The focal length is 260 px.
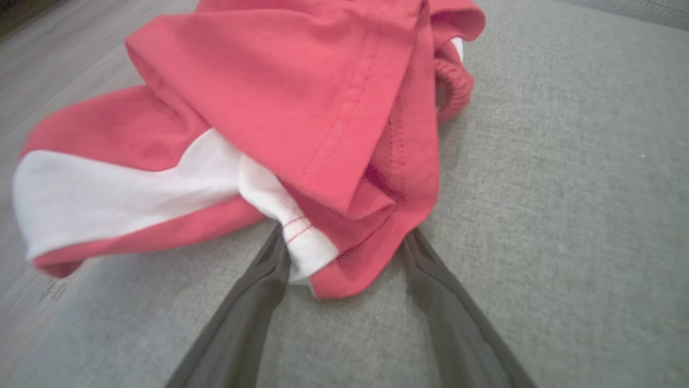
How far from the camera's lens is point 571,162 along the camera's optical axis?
9.6 centimetres

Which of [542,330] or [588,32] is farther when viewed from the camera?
[588,32]

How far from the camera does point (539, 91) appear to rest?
4.54 inches

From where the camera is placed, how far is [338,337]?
0.078 meters

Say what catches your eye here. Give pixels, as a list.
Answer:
- garment (301, 97)

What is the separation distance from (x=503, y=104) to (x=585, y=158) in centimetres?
3.9

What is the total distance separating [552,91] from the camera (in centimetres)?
11.5

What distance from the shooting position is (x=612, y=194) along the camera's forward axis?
88mm

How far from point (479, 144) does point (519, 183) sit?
22 millimetres

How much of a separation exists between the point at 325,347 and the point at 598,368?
0.075 meters

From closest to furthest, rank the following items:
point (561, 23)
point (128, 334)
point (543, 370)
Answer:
point (543, 370) → point (128, 334) → point (561, 23)

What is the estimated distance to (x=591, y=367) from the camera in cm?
6.7

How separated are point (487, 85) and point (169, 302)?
0.160 m

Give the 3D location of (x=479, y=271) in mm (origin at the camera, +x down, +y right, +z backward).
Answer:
(21, 42, -81)

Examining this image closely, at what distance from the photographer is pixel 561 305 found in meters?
0.074

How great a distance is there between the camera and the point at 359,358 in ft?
0.245

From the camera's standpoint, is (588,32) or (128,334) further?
(588,32)

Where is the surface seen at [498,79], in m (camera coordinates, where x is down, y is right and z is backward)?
(-0.059, 0.072, -0.121)
